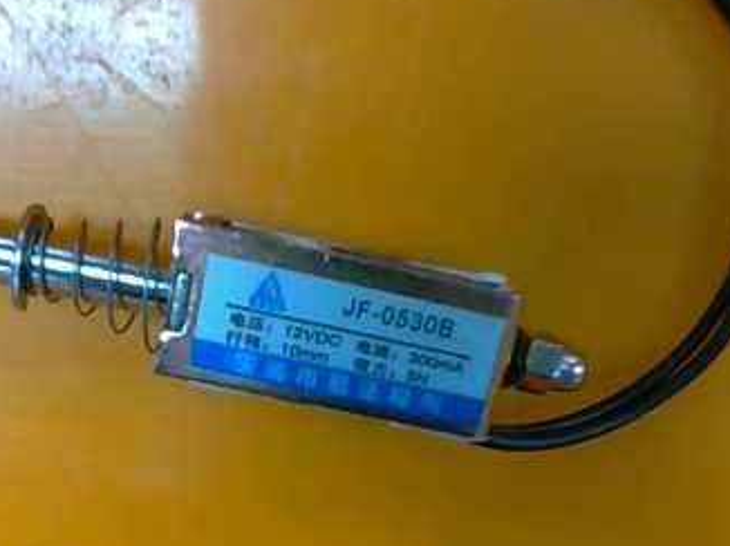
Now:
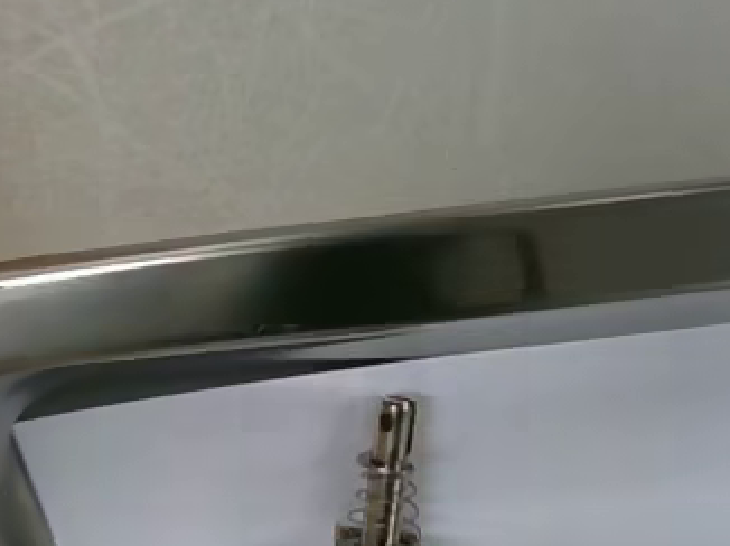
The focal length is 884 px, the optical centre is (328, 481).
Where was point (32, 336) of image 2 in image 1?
out of view
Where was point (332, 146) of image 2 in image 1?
out of view
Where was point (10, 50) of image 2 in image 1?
out of view
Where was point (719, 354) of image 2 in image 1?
out of view
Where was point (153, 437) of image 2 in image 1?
out of view
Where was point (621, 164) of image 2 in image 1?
out of view
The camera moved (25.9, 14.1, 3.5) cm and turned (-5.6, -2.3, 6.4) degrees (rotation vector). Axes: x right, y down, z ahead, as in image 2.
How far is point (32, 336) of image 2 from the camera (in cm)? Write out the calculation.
In image 1: out of view, so can't triangulate
Estimated depth ~ 9.8 cm
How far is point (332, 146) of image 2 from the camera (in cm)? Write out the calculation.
In image 1: out of view, so can't triangulate
Estimated depth ~ 11.8 cm
